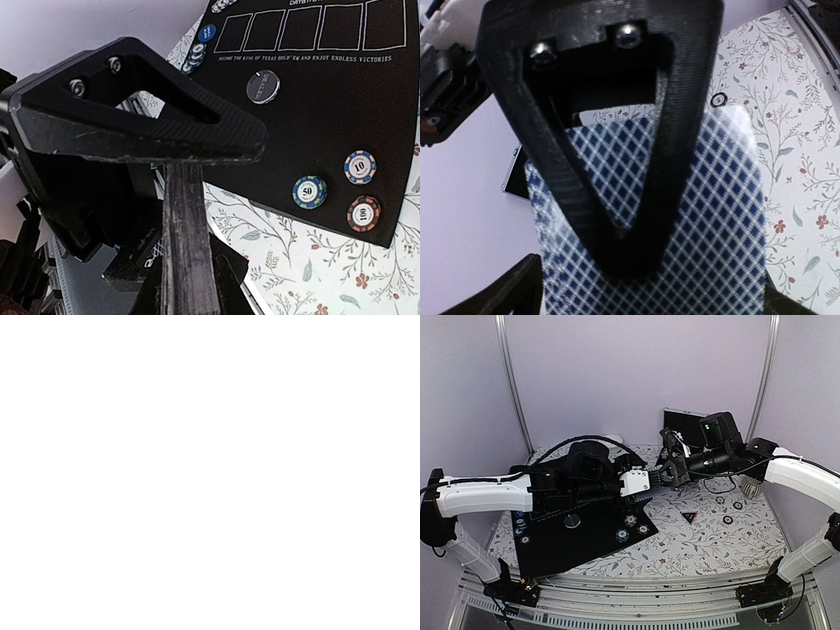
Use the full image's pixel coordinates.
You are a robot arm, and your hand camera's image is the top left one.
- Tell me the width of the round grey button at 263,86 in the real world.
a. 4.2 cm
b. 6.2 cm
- b.
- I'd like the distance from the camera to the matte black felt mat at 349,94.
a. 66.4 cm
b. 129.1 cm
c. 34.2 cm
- c.
